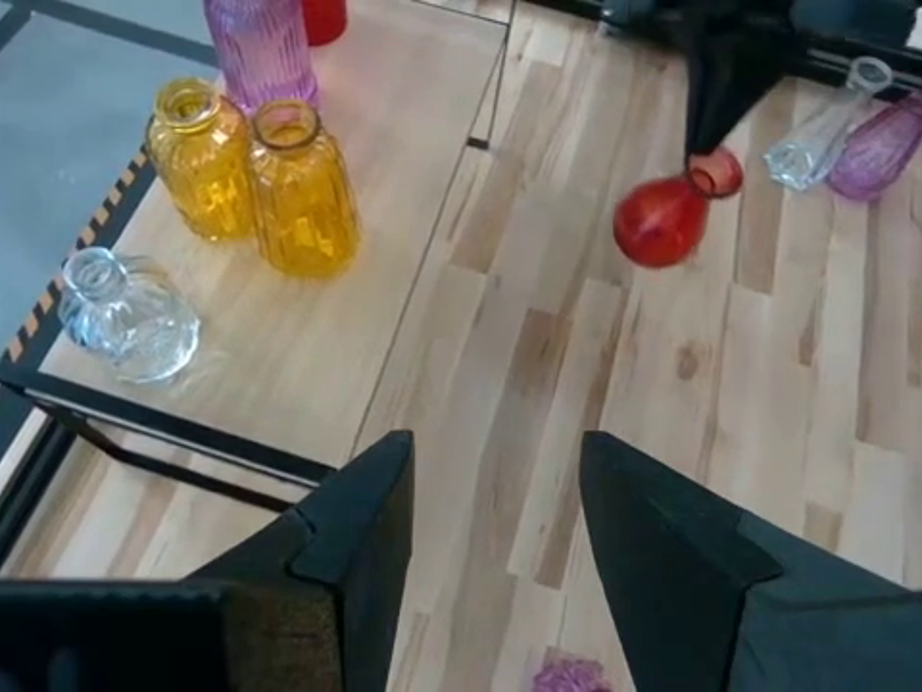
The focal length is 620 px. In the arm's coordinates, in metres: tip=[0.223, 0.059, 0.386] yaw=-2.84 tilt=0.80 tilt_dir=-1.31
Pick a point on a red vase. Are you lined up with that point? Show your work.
Red vase: pixel (665, 204)
Going straight down, the gripper lands at: (445, 608)
Error right in the picture ≈ 0.154 m
Error up in the picture ≈ 0.261 m
Picture right, in the arm's axes = (cos(yaw), sin(yaw)) = (cos(-2.84), sin(-2.84)) = (-0.955, -0.297)
Picture up, in the arm's axes = (-sin(yaw), cos(yaw)) = (0.297, -0.955)
Move = error right × picture right + error up × picture up = 0.154 × (-0.955, -0.297) + 0.261 × (0.297, -0.955) = (-0.070, -0.295) m
Goal = tip + move = (0.223, 0.059) + (-0.070, -0.295) = (0.153, -0.236) m
Distance to move = √((-0.070)² + (-0.295)²) = 0.303 m
Lined up (within 0.02 m)? 0.303 ≥ 0.02, so no
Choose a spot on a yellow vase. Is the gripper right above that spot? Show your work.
Yellow vase: pixel (306, 233)
Going straight down, the gripper lands at: (445, 608)
Error right in the picture ≈ -0.089 m
Error up in the picture ≈ 0.195 m
Picture right, in the arm's axes = (cos(yaw), sin(yaw)) = (cos(-2.84), sin(-2.84)) = (-0.955, -0.297)
Picture up, in the arm's axes = (-sin(yaw), cos(yaw)) = (0.297, -0.955)
Move = error right × picture right + error up × picture up = -0.089 × (-0.955, -0.297) + 0.195 × (0.297, -0.955) = (0.143, -0.160) m
Goal = tip + move = (0.223, 0.059) + (0.143, -0.160) = (0.366, -0.101) m
Distance to move = √(0.143² + (-0.160)²) = 0.215 m
Lined up (within 0.02 m)? 0.215 ≥ 0.02, so no
